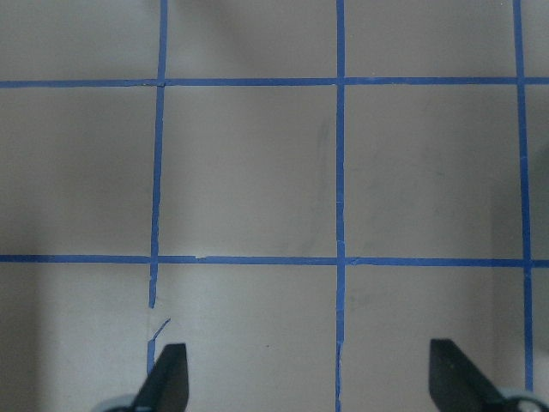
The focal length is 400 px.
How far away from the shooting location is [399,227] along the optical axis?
519 mm

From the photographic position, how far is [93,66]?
1.796 feet

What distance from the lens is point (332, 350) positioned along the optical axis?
1.682 feet

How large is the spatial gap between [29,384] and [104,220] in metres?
0.239

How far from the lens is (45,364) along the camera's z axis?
0.525 meters

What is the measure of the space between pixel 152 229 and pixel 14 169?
0.211 metres

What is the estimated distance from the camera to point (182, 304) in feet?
1.718

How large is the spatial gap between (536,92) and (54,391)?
75.2cm

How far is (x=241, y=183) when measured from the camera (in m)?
0.531

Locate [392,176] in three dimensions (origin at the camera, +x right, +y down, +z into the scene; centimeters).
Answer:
(14.9, -3.6, 52.3)

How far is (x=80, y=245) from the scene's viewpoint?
533mm

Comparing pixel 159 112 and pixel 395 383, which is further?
pixel 159 112

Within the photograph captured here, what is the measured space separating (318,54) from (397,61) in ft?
0.348

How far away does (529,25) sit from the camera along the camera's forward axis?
0.528 metres

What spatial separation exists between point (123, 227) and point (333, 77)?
346mm

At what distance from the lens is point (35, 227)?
0.537 meters

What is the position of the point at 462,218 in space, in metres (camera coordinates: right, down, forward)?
(0.239, 0.020, 0.517)

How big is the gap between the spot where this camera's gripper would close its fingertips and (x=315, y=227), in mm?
366

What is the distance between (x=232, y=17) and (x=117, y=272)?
37.9 cm

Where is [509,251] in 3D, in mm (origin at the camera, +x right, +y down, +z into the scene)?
(297, 63, 512)

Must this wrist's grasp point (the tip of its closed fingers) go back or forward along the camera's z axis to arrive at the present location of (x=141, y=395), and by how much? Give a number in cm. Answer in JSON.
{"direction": "back", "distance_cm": 4.9}

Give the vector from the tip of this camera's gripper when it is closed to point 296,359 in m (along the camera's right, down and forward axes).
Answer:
(0.011, 0.142, 0.354)

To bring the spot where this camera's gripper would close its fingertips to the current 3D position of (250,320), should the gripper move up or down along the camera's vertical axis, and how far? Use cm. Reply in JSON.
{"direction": "down", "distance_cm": 9.3}
